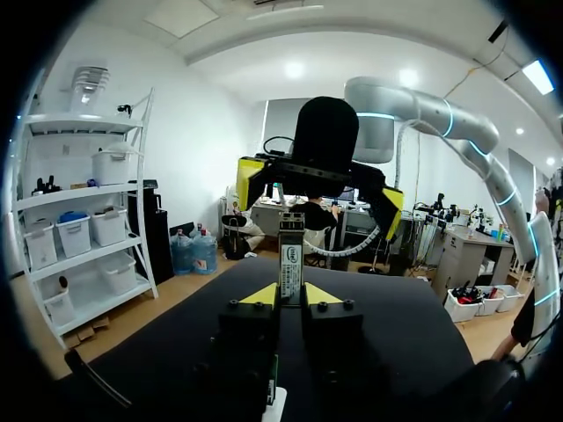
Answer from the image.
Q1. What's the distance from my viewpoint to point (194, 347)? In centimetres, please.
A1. 23.7 centimetres

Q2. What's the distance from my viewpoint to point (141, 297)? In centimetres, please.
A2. 113.9 centimetres

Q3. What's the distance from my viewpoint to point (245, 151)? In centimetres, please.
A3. 317.2 centimetres

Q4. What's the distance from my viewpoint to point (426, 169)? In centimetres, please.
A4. 234.6 centimetres

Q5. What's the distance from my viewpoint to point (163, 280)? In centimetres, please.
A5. 148.1 centimetres

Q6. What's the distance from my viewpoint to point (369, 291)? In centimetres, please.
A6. 47.6 centimetres

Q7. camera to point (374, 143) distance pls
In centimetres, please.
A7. 25.8 centimetres

